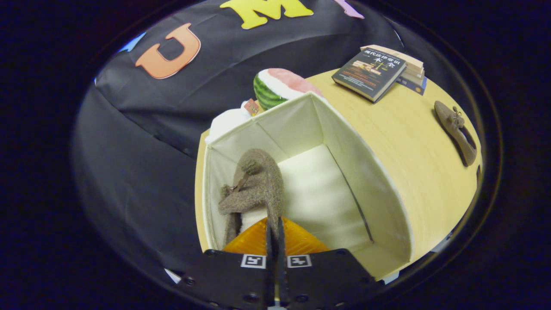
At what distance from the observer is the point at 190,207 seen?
0.676m

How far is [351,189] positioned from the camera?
219 mm

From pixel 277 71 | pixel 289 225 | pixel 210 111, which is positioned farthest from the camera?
pixel 210 111

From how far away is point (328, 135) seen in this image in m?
0.225

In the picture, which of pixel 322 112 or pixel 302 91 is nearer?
pixel 322 112

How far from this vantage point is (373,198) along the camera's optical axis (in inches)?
5.02

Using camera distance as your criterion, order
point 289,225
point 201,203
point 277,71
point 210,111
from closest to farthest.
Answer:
point 289,225
point 277,71
point 201,203
point 210,111

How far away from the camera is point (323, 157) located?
0.922ft

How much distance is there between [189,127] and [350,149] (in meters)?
0.783

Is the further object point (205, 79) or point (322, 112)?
point (205, 79)

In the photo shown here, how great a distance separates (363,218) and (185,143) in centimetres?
92.7

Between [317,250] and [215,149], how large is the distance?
0.234m

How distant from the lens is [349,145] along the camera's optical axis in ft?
0.492

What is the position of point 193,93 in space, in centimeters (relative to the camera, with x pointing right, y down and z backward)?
(-41.0, -34.8, -49.2)

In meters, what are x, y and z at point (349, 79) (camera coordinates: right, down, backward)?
(0.226, -0.288, -0.335)

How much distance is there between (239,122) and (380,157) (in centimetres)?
35.5

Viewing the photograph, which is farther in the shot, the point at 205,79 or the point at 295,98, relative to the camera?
the point at 205,79

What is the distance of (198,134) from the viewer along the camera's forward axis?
0.695 metres

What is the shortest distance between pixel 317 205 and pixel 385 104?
1.250 ft

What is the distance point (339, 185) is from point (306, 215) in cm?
8.9

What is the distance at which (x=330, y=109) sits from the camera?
0.147m

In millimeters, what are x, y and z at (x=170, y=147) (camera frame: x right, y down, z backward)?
(-662, -65, -644)

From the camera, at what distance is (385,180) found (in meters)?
0.090
